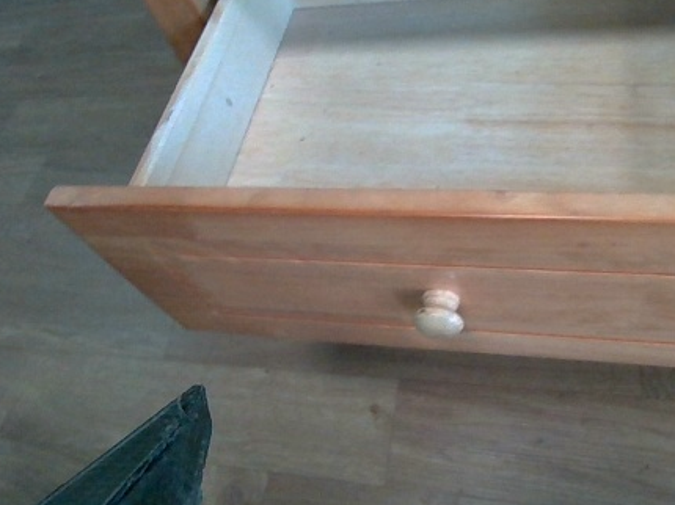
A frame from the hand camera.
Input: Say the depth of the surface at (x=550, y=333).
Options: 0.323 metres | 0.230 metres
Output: 0.323 metres
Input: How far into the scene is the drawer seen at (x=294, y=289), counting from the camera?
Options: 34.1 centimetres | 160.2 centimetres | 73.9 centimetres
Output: 34.1 centimetres
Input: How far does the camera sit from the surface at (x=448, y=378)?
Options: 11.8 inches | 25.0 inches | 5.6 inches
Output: 25.0 inches
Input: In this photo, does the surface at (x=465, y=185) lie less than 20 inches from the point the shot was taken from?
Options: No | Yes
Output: Yes
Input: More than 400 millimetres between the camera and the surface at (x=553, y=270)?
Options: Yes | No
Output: No
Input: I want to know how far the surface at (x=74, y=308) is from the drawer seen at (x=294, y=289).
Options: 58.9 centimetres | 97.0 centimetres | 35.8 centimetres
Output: 58.9 centimetres
